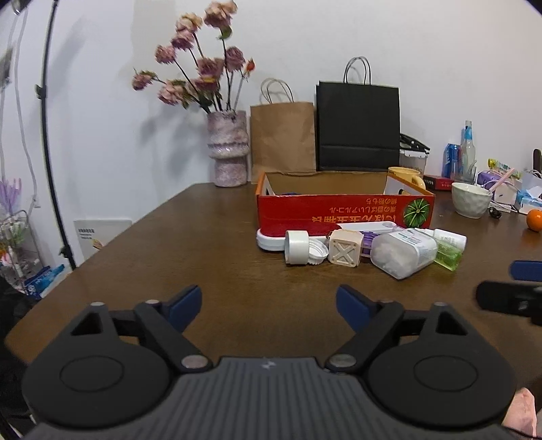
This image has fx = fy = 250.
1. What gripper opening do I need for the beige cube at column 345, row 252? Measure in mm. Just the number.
44
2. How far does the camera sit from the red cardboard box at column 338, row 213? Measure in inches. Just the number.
16.2
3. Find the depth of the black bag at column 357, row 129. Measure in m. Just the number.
0.679
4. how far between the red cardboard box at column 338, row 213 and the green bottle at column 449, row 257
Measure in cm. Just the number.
19.4
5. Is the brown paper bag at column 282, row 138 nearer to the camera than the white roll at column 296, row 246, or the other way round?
white roll
